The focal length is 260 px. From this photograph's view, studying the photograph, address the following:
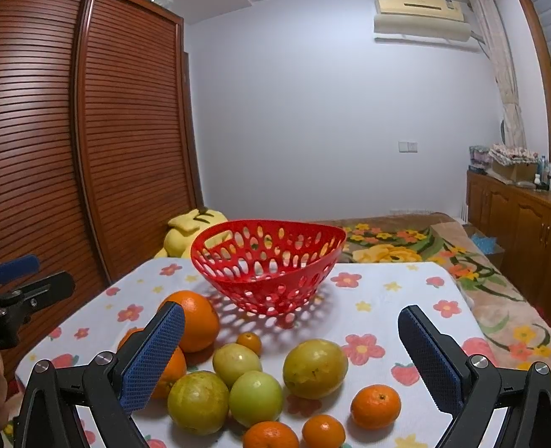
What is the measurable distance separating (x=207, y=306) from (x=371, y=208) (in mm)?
2145

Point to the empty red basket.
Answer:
[269,275]

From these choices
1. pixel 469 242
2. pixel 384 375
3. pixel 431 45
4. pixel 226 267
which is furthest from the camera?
pixel 431 45

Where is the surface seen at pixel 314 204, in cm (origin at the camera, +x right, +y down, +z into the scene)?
(35.4, -18.0, 233.2)

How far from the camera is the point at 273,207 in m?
2.440

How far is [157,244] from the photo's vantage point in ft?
3.832

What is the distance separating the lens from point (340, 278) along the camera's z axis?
452mm

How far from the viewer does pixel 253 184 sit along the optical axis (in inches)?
95.19

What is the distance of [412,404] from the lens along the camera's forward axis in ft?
0.601

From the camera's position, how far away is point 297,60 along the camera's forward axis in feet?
6.359

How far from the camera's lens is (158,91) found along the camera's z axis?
111.6 cm

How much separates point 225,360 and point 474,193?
7.709 ft

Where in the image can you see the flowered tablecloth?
[403, 300]

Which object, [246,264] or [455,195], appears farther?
[455,195]

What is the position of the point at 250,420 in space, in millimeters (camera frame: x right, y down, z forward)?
(-24, 168, 175)

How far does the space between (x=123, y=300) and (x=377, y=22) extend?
92.80 inches

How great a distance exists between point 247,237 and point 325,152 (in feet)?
6.033

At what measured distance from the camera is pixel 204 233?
444mm

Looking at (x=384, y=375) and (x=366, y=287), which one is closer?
(x=384, y=375)
